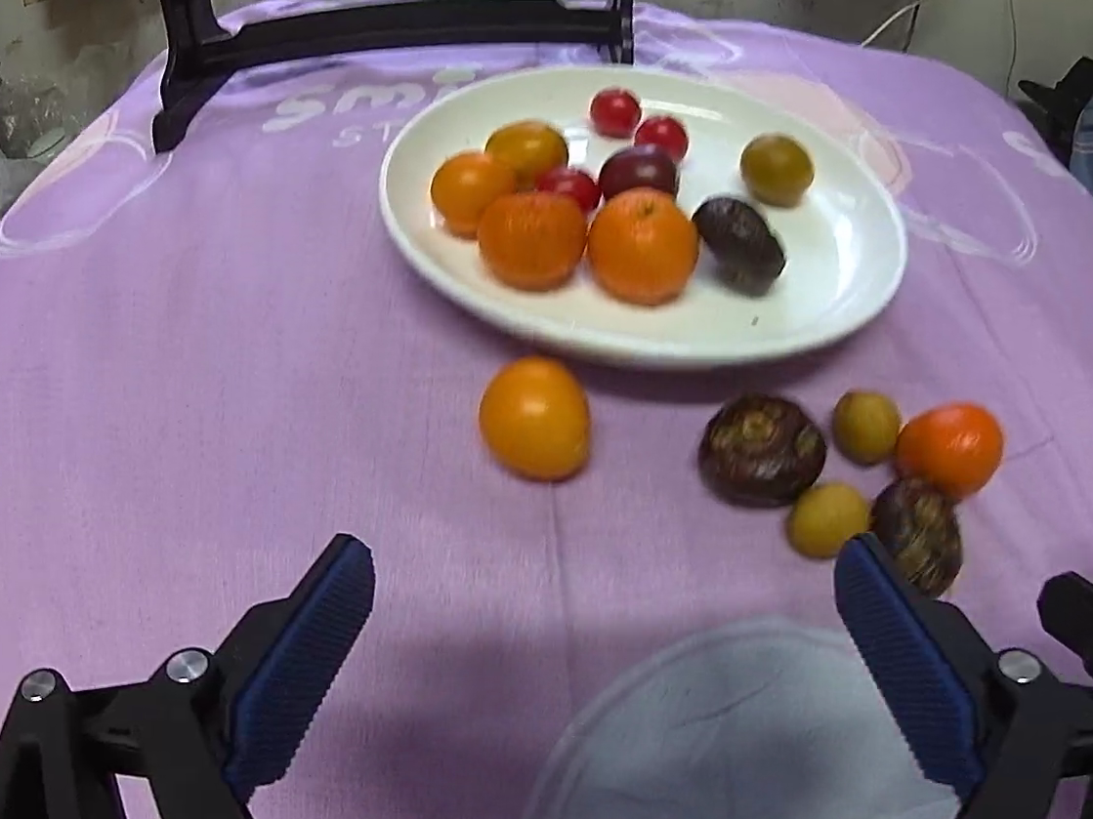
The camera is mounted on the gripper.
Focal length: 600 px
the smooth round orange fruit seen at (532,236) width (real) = 0.04 m
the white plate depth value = 0.28 m
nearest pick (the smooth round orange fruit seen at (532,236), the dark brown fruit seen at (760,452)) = the dark brown fruit
